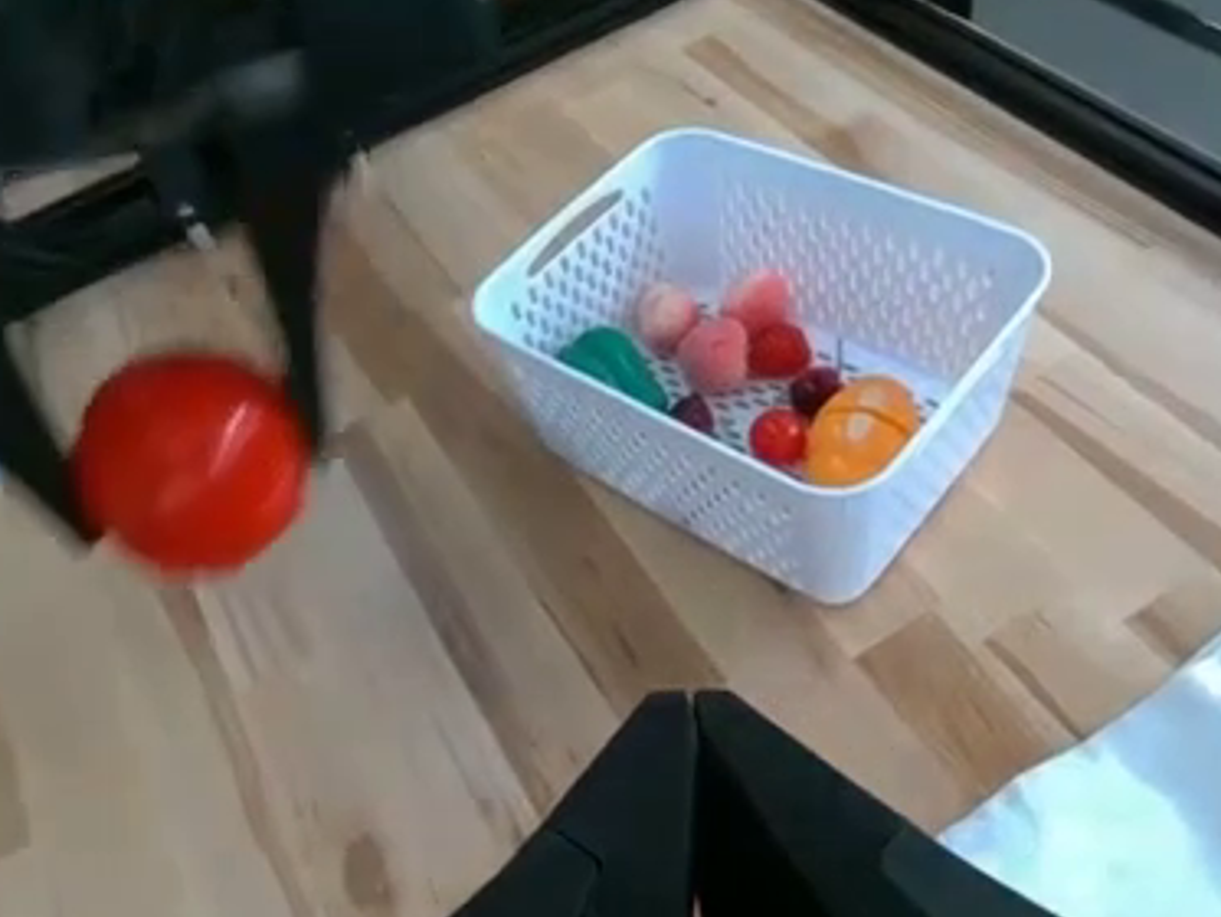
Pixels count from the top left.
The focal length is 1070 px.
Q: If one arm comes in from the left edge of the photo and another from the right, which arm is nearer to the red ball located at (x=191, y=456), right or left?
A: left
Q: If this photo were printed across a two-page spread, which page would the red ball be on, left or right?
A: left
